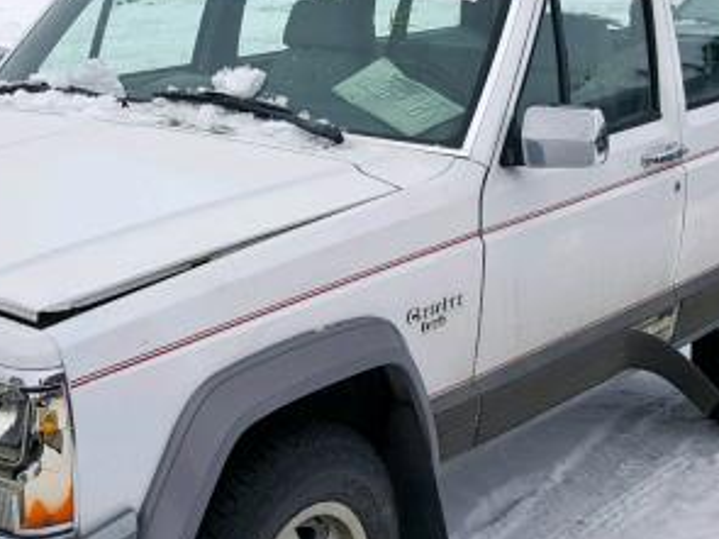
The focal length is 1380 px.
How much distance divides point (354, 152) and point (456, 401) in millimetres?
704

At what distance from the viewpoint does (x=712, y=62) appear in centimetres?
483

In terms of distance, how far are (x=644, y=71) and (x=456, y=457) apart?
1.44m

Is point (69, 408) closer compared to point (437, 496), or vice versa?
point (69, 408)

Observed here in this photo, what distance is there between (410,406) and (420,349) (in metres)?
0.15

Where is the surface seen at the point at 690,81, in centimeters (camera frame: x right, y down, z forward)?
(109, -62, 464)

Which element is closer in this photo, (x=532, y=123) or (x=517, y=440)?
(x=532, y=123)

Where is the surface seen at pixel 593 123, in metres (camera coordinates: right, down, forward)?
(0.59, -0.37, 3.56)

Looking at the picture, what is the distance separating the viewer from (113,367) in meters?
2.63

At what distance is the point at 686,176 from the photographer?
4542mm

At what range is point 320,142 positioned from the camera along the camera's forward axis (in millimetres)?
3659

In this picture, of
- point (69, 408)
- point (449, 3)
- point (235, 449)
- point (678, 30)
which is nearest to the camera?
point (69, 408)

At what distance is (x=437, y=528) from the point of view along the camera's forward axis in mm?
3546

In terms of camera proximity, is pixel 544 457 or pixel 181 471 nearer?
pixel 181 471

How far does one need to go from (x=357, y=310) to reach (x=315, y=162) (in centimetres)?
49

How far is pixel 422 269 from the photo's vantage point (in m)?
3.42

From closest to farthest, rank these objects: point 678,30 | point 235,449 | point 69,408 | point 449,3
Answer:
point 69,408, point 235,449, point 449,3, point 678,30

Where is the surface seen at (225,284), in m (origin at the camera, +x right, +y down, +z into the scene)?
(-0.28, 0.03, 2.87)

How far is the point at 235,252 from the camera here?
2.96 m

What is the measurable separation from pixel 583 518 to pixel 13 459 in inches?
102

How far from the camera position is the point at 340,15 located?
4000 millimetres

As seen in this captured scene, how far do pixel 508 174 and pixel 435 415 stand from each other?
0.67 m

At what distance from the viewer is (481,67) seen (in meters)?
3.78
